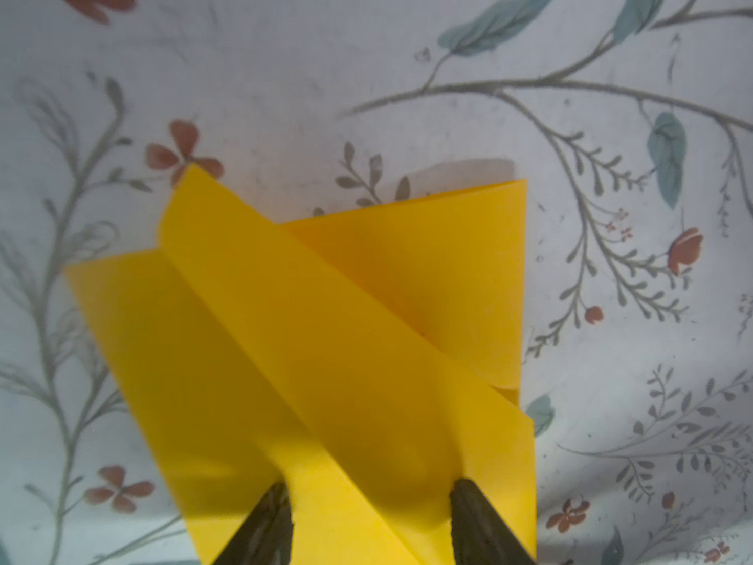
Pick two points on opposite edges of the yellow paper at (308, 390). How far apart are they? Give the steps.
Physical span ≈ 9.9 cm
Edge pixels: (123, 392), (518, 388)
Span in the image = √((518 - 123)² + (392 - 388)²) = 395 px
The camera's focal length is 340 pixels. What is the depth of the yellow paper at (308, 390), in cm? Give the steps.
Depth = focal length · physical span / span in the image = 340 · 9.9 / 395 = 8.5 cm
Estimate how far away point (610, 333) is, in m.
0.10
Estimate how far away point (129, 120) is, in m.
0.06
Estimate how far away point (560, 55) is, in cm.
7.2
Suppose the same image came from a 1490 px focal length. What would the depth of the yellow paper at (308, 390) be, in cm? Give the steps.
Depth = focal length · physical span / span in the image = 1490 · 9.9 / 395 = 37.3 cm
